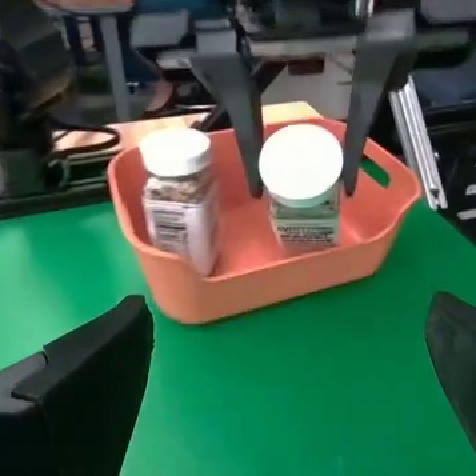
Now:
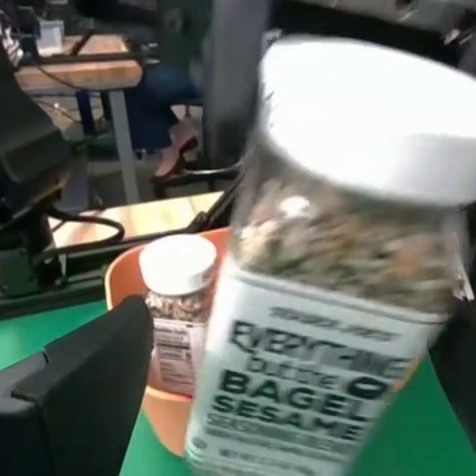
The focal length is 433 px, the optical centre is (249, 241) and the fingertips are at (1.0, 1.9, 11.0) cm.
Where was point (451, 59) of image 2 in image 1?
out of view
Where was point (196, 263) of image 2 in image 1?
[193, 148]
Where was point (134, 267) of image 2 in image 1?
[135, 157]
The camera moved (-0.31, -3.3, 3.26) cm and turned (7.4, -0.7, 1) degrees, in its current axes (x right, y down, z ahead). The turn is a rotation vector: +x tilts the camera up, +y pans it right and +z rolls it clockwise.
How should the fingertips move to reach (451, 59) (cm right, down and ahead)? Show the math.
Match in image 1: out of view, so can't triangulate
Depth ≈ 13.6 cm
Right of the camera = (x − centre x) × depth / focal length = (451 − 249) × 13.6 / 433 = 6.3 cm
Down from the camera = (y − centre y) × depth / focal length = (59 − 241) × 13.6 / 433 = -5.7 cm
From the fingertips = (right, down, depth) − fingertips = (6.3, -5.7, 13.6) − (1.0, 1.9, 11.0) = (5.3, -7.6, 2.6) cm
Would closing now pinch that exact spot? no
